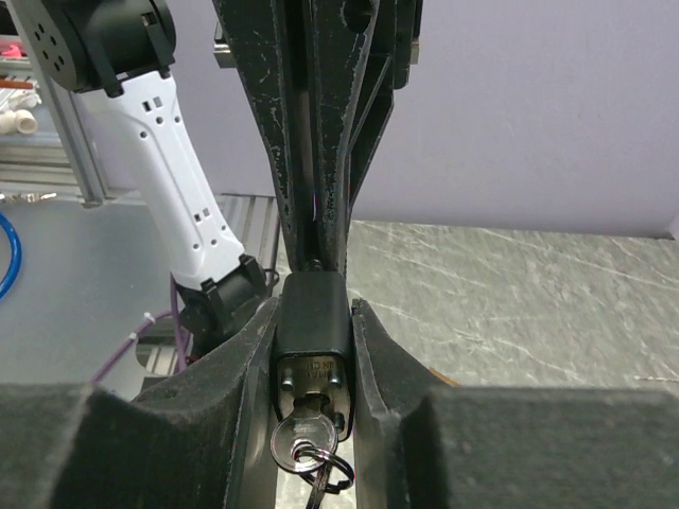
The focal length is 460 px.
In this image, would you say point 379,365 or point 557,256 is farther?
point 557,256

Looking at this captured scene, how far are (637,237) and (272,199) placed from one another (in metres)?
0.67

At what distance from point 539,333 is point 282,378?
61.2 cm

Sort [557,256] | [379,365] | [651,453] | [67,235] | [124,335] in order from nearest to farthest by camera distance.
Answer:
[651,453] < [379,365] < [124,335] < [67,235] < [557,256]

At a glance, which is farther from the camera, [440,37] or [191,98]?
[191,98]

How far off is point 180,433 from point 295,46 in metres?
0.10

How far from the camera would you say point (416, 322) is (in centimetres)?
63.1

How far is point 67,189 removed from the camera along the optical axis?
0.76m

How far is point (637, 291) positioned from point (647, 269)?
64 mm

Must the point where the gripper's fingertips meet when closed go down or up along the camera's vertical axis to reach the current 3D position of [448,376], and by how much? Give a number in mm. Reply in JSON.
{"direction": "down", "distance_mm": 135}

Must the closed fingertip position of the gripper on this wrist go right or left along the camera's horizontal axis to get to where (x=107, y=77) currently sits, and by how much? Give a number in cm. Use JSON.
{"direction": "left", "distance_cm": 16.7}

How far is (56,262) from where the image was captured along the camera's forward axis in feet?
2.11

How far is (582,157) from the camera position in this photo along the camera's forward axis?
2.407 ft

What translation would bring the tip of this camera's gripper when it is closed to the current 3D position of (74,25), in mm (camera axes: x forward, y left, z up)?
(172, 181, 180)

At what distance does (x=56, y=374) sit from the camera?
1.728ft

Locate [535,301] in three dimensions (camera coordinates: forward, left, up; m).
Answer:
(0.679, -0.289, -0.070)

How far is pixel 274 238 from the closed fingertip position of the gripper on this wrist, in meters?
0.58

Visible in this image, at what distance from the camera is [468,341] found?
24.24 inches

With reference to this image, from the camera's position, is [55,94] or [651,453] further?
[55,94]

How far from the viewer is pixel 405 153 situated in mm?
718

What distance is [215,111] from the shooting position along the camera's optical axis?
0.67 meters

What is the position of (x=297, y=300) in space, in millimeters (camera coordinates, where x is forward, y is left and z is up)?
(115, 10, -11)

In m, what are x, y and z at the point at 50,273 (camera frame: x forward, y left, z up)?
(0.629, 0.398, -0.026)

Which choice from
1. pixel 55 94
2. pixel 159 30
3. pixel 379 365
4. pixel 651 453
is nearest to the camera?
pixel 651 453

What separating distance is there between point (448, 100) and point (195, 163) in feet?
1.31

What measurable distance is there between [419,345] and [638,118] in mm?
478

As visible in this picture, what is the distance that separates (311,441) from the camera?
0.10 m
